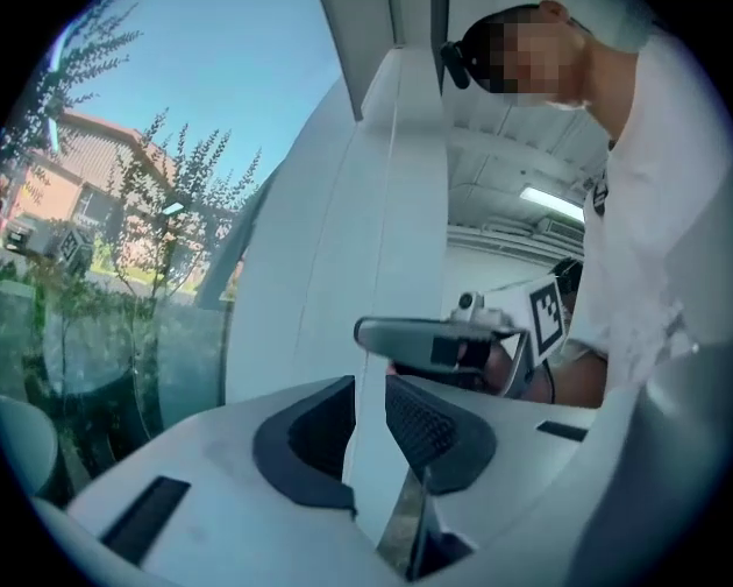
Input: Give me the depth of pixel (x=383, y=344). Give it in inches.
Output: approximately 5 in
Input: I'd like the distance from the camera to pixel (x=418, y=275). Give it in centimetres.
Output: approximately 25 cm
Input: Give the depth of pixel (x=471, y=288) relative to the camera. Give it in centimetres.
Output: approximately 244 cm
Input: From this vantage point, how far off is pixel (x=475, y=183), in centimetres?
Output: approximately 166 cm
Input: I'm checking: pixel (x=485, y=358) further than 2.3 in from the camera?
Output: yes
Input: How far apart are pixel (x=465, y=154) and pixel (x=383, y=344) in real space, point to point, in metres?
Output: approximately 2.09 m
